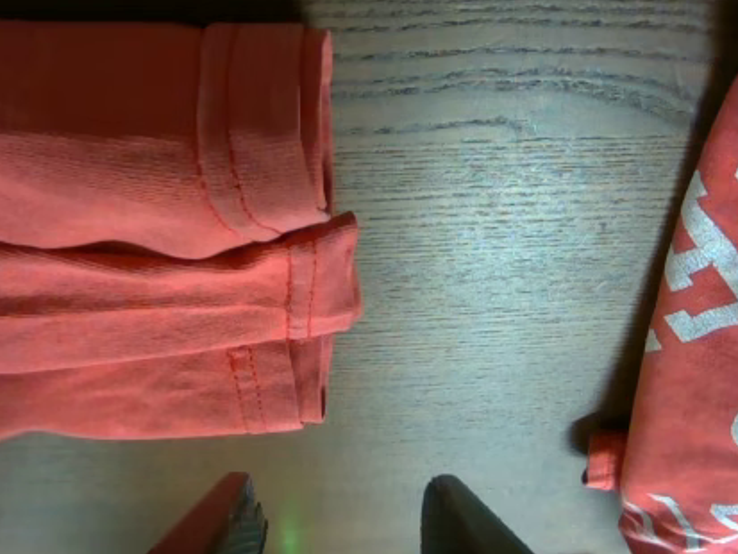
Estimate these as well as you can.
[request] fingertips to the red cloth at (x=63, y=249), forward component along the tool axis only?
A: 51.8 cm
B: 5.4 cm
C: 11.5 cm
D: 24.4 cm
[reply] B
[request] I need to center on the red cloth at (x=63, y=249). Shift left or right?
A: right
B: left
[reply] B
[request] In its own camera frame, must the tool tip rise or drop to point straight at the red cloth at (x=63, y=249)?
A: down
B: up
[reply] B
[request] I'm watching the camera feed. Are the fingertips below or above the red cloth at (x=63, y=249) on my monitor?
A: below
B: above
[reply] A
